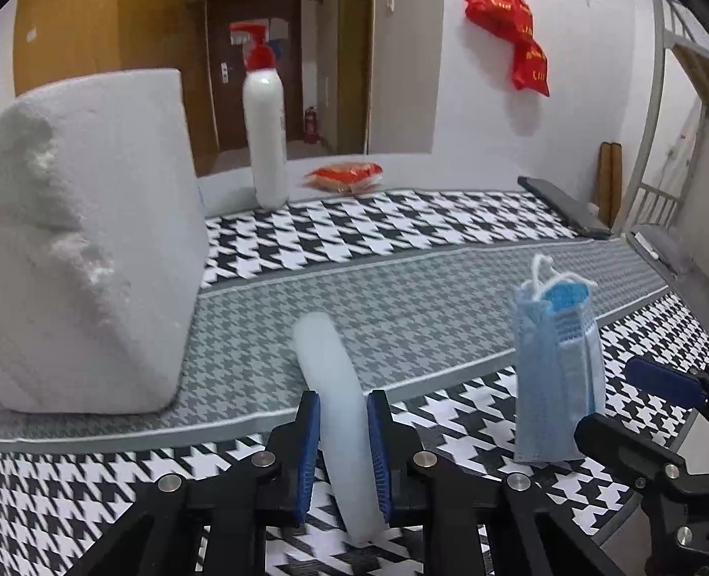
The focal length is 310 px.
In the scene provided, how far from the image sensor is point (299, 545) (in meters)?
0.093

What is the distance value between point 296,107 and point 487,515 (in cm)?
393.2

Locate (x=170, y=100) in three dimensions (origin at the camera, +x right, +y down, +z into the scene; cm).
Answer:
(-11.9, -13.0, 15.3)

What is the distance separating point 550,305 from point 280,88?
0.940 feet

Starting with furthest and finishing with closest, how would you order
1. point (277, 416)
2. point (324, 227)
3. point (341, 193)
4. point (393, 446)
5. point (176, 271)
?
point (341, 193) > point (324, 227) > point (176, 271) > point (277, 416) > point (393, 446)

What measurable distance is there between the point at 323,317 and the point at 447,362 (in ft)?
0.248

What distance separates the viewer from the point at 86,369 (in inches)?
3.97

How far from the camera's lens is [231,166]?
107.72 inches

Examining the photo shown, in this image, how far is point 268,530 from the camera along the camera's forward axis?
0.097m

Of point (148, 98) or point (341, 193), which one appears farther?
point (341, 193)

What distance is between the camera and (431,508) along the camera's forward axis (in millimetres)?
57

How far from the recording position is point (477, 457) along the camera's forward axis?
0.126m

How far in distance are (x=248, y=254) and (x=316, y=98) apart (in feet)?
12.199

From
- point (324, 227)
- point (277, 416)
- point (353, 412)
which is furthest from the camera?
point (324, 227)

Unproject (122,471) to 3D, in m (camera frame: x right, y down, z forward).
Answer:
(-0.121, 0.091, 0.105)

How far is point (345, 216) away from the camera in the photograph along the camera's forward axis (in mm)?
300

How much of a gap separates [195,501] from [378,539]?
82 mm

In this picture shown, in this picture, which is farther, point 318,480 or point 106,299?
point 318,480

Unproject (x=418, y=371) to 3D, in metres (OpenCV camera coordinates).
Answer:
(0.036, 0.046, 0.165)

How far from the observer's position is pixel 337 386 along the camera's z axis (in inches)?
4.83

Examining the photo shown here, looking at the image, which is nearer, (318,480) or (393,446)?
(393,446)

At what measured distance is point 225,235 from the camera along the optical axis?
27.2 cm

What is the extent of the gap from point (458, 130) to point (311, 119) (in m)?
2.540
